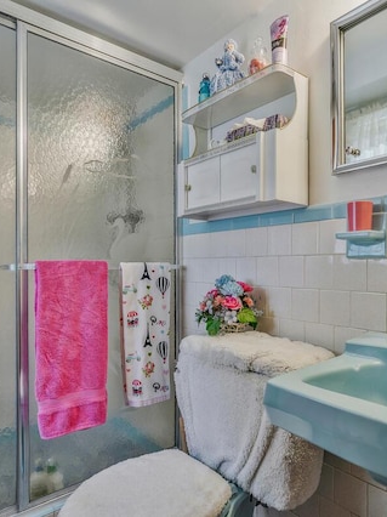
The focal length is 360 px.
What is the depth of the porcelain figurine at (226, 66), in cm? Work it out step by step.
Endpoints: (228, 39), (227, 87)
Physical size ≈ 18.9 cm
Apparent size = √((228 - 227)² + (87 - 39)²) = 48 px
Distance from the camera = focal length · physical size / apparent size = 360 · 18.9 / 48 = 141.7 cm
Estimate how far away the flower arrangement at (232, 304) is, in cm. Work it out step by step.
Endpoints: (195, 312), (261, 312)
Physical size ≈ 24.1 cm
Apparent size = 261 - 195 = 66 px
Distance from the camera = focal length · physical size / apparent size = 360 · 24.1 / 66 = 131.5 cm
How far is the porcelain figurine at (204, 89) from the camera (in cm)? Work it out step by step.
Endpoints: (205, 73), (204, 100)
Physical size ≈ 11.6 cm
Apparent size = √((205 - 204)² + (100 - 73)²) = 27 px
Distance from the camera = focal length · physical size / apparent size = 360 · 11.6 / 27 = 154.7 cm
